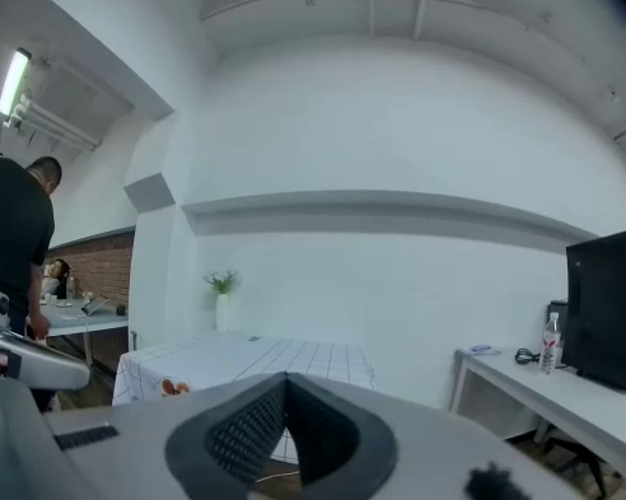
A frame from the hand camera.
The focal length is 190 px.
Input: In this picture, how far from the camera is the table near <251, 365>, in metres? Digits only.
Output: 0.542
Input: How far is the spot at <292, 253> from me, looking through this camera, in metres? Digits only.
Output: 0.968
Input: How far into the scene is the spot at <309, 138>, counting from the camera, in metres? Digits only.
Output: 0.923
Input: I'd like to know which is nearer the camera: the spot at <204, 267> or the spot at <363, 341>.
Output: spot at <363, 341>
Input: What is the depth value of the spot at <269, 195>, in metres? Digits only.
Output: 0.901
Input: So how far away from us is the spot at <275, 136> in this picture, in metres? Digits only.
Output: 0.955
